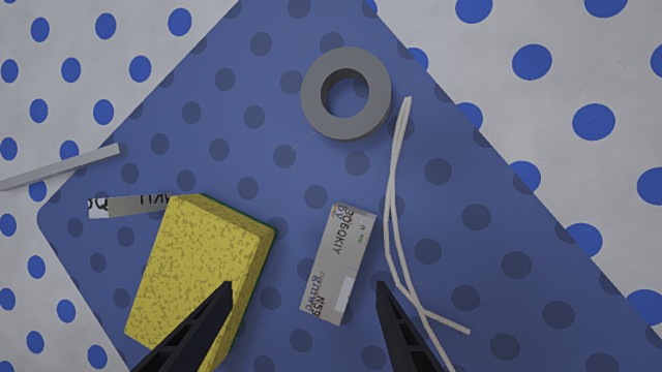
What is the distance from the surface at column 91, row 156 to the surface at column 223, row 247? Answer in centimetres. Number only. 16
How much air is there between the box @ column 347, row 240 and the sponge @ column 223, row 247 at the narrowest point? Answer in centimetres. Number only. 4
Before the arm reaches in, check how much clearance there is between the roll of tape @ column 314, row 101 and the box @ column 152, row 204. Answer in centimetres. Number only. 13
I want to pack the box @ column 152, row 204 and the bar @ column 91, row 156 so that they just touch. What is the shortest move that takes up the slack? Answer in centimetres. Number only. 4
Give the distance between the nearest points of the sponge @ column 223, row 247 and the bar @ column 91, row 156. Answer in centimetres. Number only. 8
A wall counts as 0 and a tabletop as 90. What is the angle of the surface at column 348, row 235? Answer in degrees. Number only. 90
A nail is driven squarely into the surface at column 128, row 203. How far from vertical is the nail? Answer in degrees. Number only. 90
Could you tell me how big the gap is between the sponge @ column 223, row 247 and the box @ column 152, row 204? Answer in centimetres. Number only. 2
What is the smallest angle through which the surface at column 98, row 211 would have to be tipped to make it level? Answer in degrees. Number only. 1
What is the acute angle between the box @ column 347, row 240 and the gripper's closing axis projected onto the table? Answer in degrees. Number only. 72
